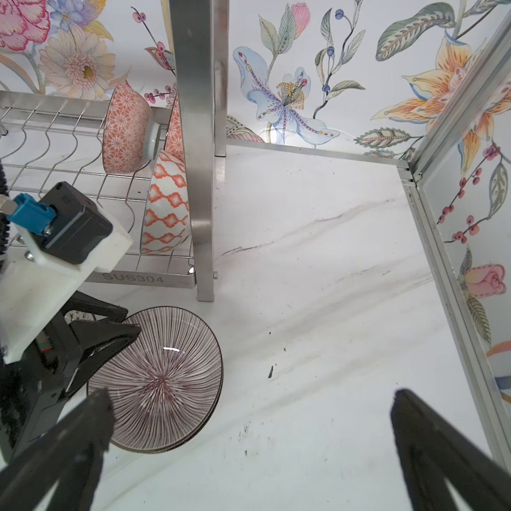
fingertip approach distance the pink-patterned bowl located at (165,231):
21.0 cm
end effector lateral offset to the pink-patterned bowl located at (165,231):
8.5 cm to the left
